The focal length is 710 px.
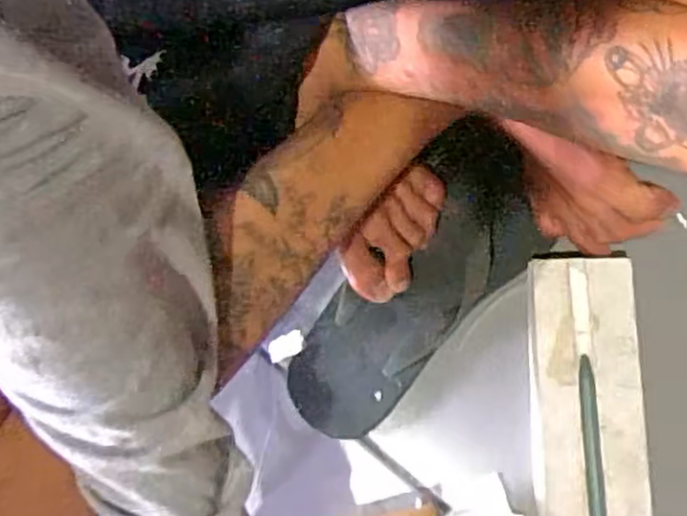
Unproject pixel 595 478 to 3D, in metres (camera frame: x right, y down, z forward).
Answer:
(0.168, 0.146, 0.470)

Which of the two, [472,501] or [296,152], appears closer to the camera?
[296,152]

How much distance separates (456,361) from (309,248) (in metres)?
0.165

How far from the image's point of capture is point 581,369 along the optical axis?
1.589ft

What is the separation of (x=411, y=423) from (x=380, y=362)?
0.049 meters

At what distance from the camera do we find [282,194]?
0.431 m

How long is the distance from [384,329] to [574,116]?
9.62 inches

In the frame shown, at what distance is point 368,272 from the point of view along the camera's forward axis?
20.55 inches

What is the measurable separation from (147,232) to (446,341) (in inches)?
10.31

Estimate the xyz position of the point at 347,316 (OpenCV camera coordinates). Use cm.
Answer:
(0.5, 4.2, 54.1)

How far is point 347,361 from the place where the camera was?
53.6 cm

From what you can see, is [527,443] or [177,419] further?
[527,443]

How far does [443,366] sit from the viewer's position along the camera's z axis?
1.761ft

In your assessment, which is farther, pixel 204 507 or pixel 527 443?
pixel 527 443

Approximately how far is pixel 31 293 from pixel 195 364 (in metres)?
0.087

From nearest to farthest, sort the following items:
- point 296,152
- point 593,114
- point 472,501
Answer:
point 593,114 → point 296,152 → point 472,501

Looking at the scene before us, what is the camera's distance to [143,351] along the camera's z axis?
35.3cm

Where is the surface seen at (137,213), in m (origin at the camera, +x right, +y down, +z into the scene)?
(-0.094, -0.022, 0.348)

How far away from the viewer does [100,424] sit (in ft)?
1.124

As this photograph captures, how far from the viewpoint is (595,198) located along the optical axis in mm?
463

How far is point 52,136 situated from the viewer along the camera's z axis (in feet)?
1.009

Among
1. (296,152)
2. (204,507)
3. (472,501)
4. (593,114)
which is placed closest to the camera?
(593,114)

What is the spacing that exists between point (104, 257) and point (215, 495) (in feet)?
0.427
